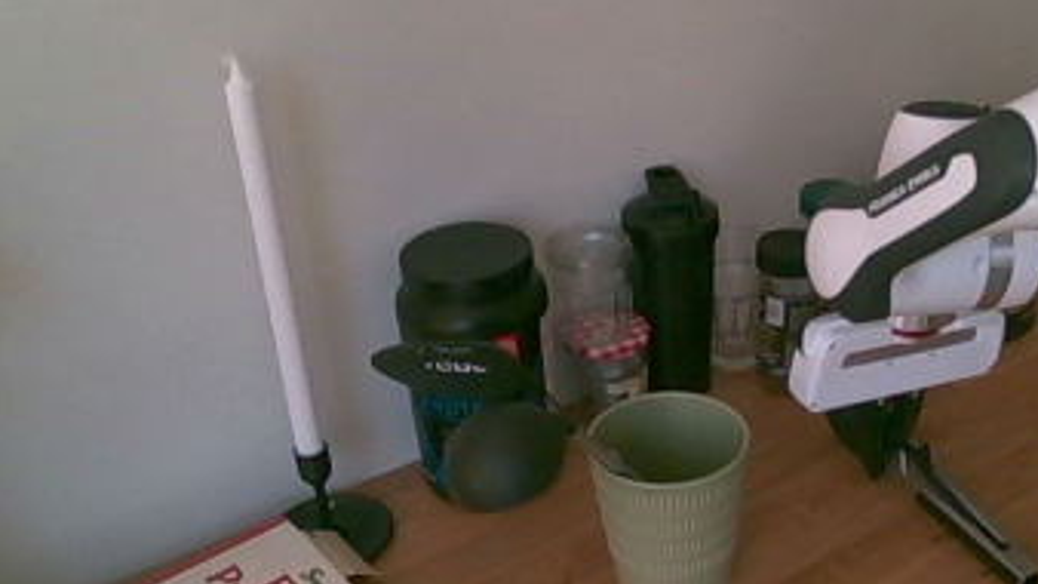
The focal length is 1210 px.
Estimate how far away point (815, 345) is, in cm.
98.4
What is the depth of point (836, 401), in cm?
101.3
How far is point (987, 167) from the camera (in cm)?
69.8
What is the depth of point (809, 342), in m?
0.99
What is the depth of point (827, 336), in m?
0.98
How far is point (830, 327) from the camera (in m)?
0.98
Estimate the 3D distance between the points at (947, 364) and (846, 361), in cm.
10.7
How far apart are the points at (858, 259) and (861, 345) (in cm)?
18.2
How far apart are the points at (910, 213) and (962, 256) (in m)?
0.09
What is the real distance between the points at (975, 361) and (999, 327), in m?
0.04
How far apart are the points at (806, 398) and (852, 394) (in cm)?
4.3
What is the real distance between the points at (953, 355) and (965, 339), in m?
0.02
